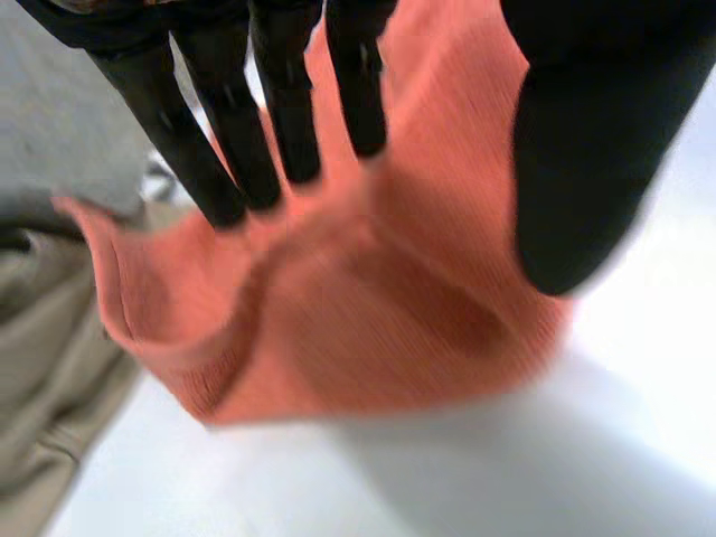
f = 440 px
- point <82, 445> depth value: 10.0 in
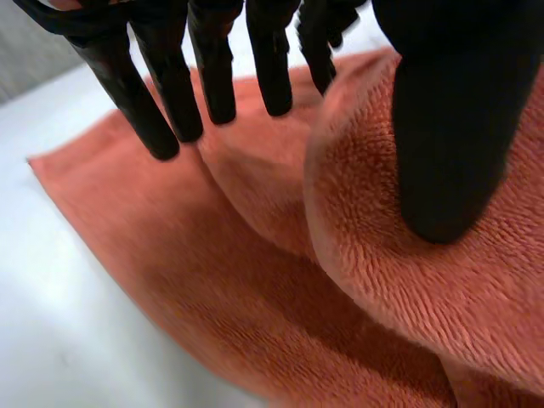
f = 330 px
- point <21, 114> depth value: 18.6 in
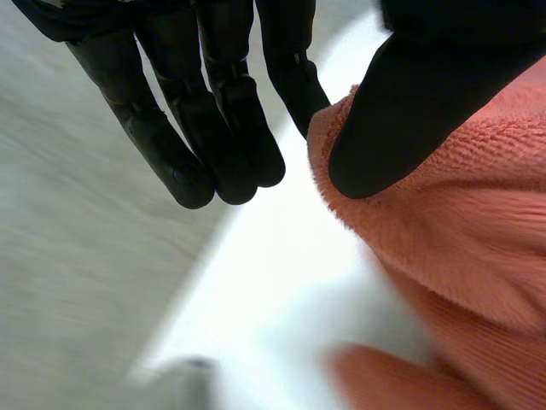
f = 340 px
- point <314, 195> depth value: 17.9 in
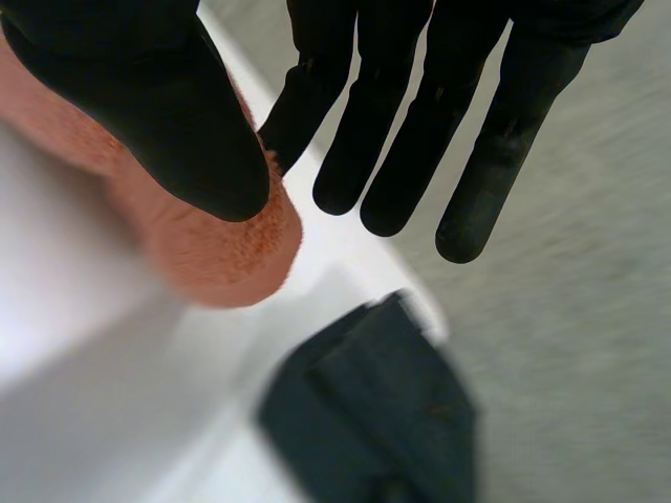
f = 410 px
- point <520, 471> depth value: 30.6 in
